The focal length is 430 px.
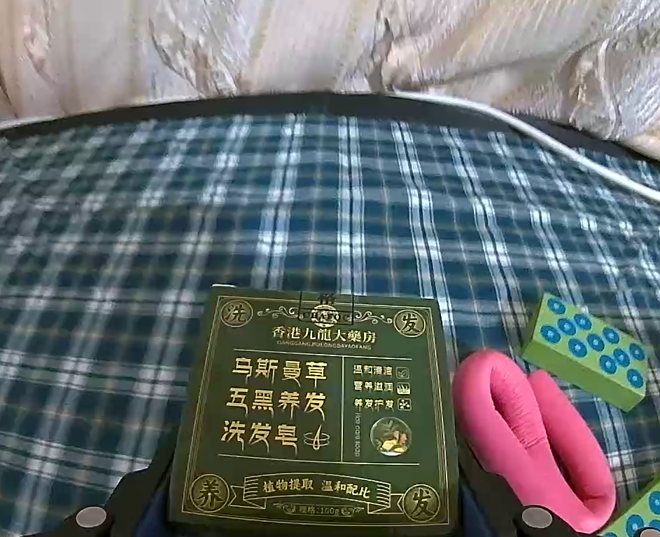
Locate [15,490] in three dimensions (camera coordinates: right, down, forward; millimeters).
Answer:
(-117, 79, 112)

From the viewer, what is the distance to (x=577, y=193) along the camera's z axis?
0.263m

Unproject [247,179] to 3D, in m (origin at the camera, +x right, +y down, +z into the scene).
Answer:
(-0.047, -0.052, 0.244)

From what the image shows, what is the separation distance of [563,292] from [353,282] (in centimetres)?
10.8

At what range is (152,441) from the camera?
0.134 metres

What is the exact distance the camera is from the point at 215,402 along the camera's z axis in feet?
0.307

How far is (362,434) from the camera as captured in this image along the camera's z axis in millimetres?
91

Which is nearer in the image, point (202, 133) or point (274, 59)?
point (202, 133)

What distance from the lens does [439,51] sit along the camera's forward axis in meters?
0.292

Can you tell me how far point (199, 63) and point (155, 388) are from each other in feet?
0.892

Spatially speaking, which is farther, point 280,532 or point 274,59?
point 274,59

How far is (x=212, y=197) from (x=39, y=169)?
0.156 meters

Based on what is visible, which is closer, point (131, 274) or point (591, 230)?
point (131, 274)

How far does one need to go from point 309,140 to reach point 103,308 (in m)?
0.171

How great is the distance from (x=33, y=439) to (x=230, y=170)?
0.183m

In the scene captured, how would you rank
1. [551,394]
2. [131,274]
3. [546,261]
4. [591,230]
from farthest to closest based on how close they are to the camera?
[591,230], [546,261], [131,274], [551,394]

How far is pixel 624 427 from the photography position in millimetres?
144

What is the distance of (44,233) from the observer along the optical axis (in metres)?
0.210

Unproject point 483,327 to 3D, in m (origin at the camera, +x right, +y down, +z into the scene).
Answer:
(0.067, 0.024, 0.178)

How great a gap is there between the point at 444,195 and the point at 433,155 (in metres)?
0.046

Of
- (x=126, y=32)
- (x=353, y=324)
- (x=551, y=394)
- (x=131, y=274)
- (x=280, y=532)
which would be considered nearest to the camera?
(x=280, y=532)

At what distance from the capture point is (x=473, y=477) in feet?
0.279

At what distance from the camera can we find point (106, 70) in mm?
301
